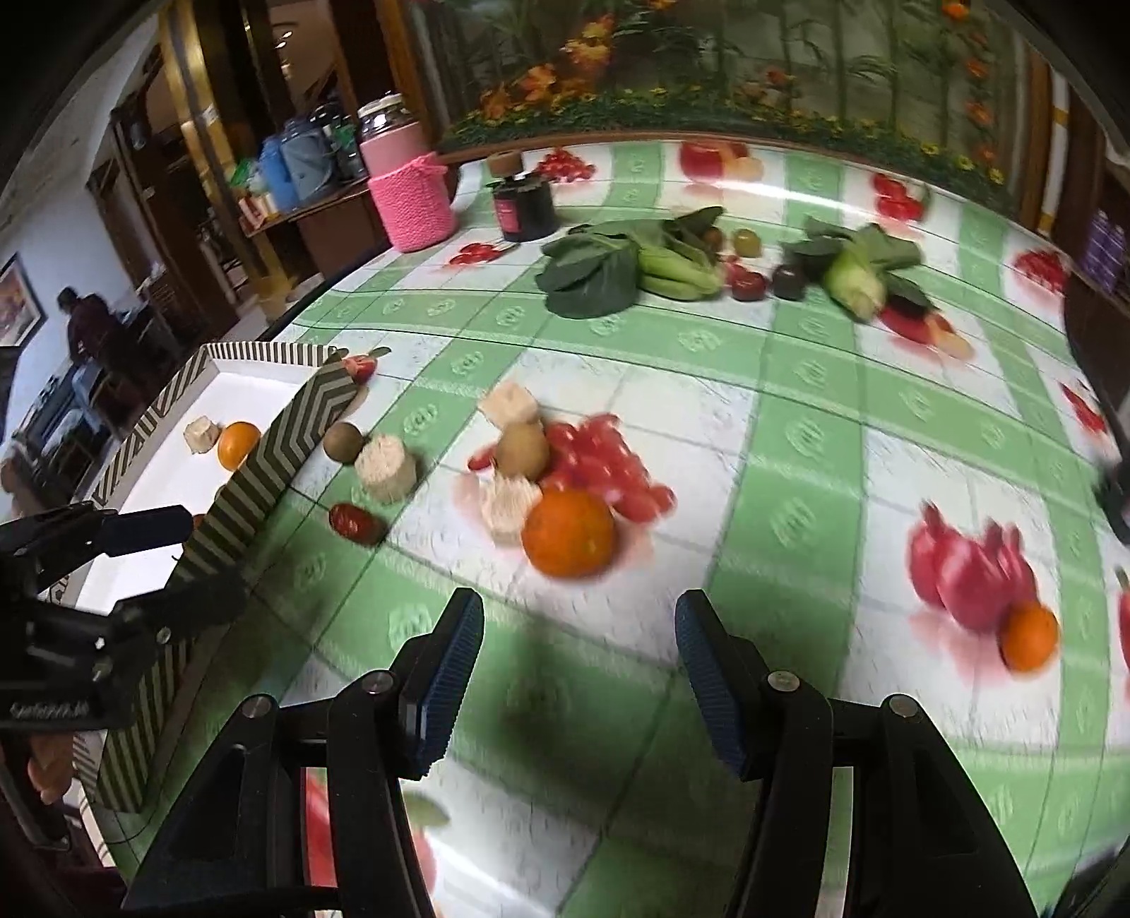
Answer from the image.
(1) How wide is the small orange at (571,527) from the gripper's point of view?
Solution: 1.3 inches
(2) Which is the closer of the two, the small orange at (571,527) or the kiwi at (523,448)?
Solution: the small orange
